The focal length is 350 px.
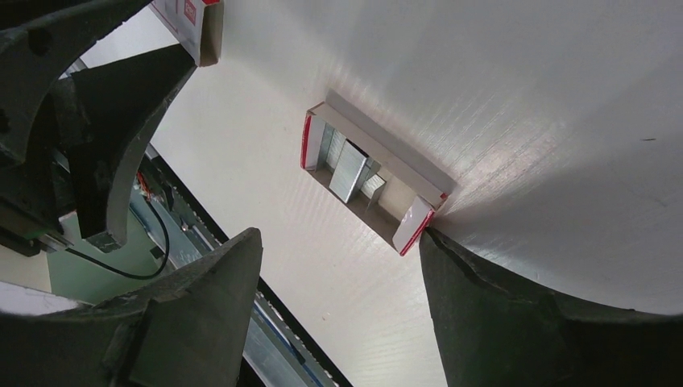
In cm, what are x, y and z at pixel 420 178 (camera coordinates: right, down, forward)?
(2.9, -0.6, 13.4)

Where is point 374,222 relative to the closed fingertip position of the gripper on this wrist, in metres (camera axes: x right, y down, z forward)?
(0.015, -0.004, 0.011)

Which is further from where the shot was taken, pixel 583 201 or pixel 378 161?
pixel 378 161

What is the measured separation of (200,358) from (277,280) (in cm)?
25.7

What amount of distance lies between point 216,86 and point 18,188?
120 mm

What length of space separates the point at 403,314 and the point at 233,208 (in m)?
0.188

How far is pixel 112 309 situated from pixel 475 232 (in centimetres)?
11.4

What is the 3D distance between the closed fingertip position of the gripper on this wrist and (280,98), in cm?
7.5

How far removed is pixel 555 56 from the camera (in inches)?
3.27

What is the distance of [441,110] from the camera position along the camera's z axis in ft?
0.370

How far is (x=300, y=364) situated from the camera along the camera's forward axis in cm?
44.2

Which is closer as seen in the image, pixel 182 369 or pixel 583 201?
pixel 182 369

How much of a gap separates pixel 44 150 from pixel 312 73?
0.396ft

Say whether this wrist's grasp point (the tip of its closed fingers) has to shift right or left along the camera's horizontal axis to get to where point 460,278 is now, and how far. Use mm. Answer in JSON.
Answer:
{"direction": "right", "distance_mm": 35}

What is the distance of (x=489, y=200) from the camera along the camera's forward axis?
0.118 meters

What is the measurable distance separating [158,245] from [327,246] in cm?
81.0

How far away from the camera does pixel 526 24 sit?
3.31 inches

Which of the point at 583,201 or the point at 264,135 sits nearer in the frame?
the point at 583,201

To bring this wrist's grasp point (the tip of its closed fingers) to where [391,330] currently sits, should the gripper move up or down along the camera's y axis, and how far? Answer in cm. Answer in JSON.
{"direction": "down", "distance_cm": 7.1}

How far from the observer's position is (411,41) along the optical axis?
108 millimetres

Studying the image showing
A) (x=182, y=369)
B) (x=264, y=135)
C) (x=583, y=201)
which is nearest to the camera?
(x=182, y=369)

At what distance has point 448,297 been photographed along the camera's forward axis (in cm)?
11.0

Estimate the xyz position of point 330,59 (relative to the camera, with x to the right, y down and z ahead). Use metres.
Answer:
(-0.006, -0.053, 0.135)

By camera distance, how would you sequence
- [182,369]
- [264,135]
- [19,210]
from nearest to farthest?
[182,369] < [19,210] < [264,135]

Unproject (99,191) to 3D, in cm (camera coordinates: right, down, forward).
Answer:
(-10.9, -0.1, 15.2)

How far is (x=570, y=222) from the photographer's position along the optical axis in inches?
4.01

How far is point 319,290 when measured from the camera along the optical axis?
273 mm
